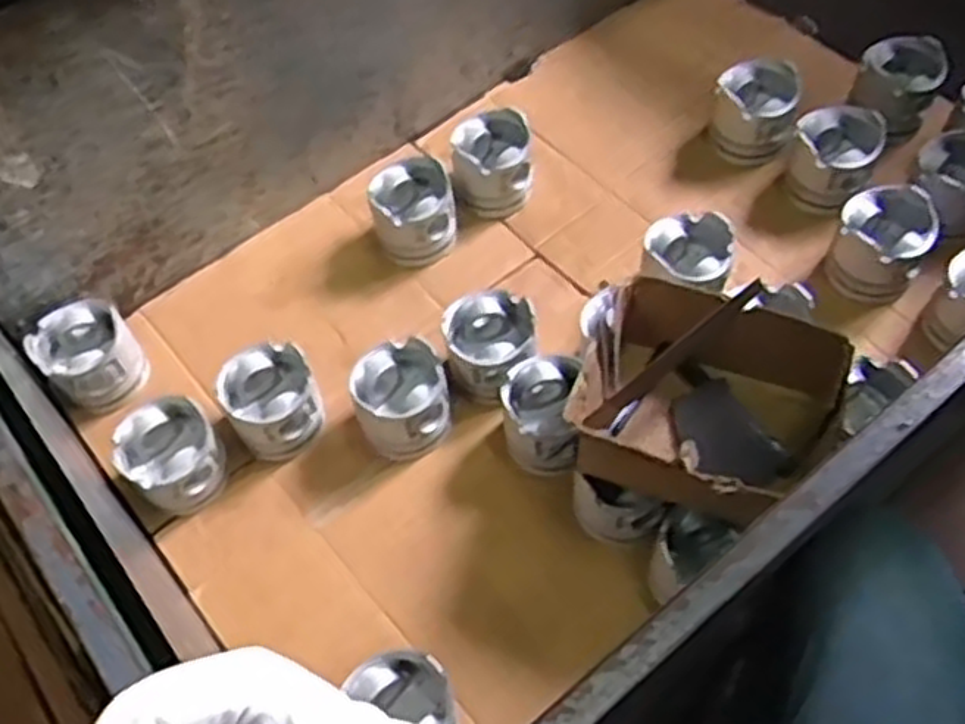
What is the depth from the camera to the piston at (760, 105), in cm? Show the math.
Edge pixels: (753, 58), (753, 165)
True size across the line of sight ≈ 12.4 cm
Size in pixels = 165 - 58 = 107 px
Focal length ≈ 960 px
Distance = focal length × true size / size in pixels = 960 × 12.4 / 107 = 111.3 cm
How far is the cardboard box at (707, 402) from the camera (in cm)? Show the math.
Edge pixels: (582, 355), (838, 433)
True size across the line of sight ≈ 23.0 cm
Size in pixels = √((838 - 582)² + (433 - 355)²) = 268 px
Distance = focal length × true size / size in pixels = 960 × 23.0 / 268 = 82.4 cm
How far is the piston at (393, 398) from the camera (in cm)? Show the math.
Edge pixels: (408, 337), (408, 460)
True size across the line of sight ≈ 12.1 cm
Size in pixels = 460 - 337 = 123 px
Distance = focal length × true size / size in pixels = 960 × 12.1 / 123 = 94.4 cm
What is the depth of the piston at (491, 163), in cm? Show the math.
Edge pixels: (491, 109), (491, 219)
True size across the line of sight ≈ 12.7 cm
Size in pixels = 219 - 109 = 110 px
Distance = focal length × true size / size in pixels = 960 × 12.7 / 110 = 110.8 cm
